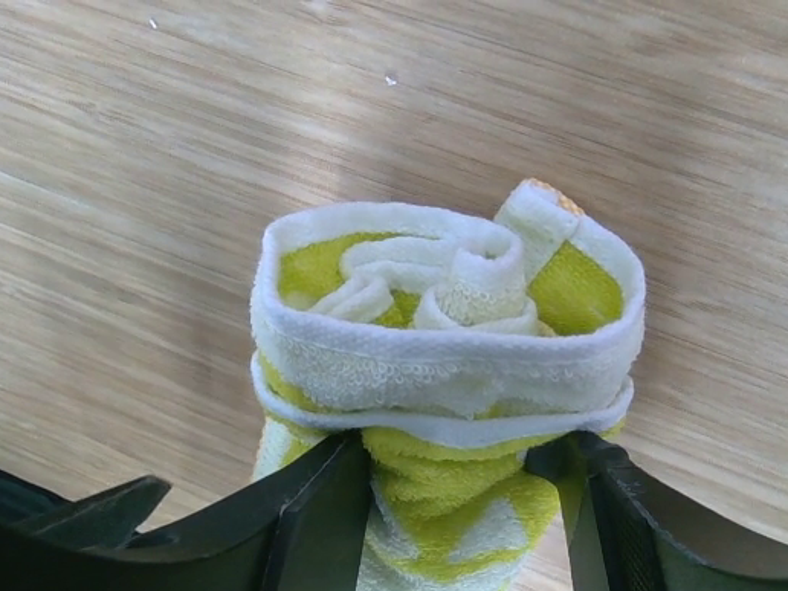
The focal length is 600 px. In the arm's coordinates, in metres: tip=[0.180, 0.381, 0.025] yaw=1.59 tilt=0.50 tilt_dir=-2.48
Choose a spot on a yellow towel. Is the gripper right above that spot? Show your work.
Yellow towel: at (468, 339)
Going straight down, the gripper lands at: (464, 437)
Offset right in the picture ~ 0.009 m
Offset up in the picture ~ 0.040 m
Picture right, in the arm's axes = (cos(yaw), sin(yaw)) = (cos(1.59), sin(1.59)) = (-0.019, 1.000)
Picture up, in the arm's axes = (-sin(yaw), cos(yaw)) = (-1.000, -0.019)
Move = offset right * picture right + offset up * picture up = 0.009 * (-0.019, 1.000) + 0.040 * (-1.000, -0.019) = (-0.040, 0.008) m
Target = tip + move = (0.180, 0.381) + (-0.040, 0.008) = (0.140, 0.389) m
Distance to move = sqrt((-0.040)**2 + 0.008**2) = 0.041 m
Lined up (within 0.02 m)? 0.041 >= 0.02, so no
